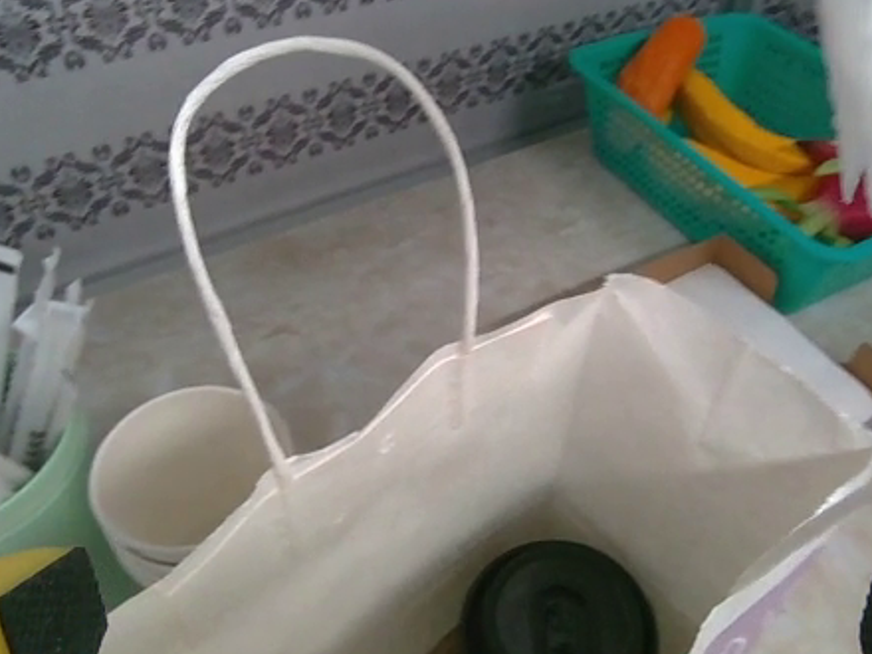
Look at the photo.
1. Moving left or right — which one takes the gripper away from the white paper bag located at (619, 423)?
Left.
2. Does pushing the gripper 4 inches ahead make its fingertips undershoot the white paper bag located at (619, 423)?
Yes.
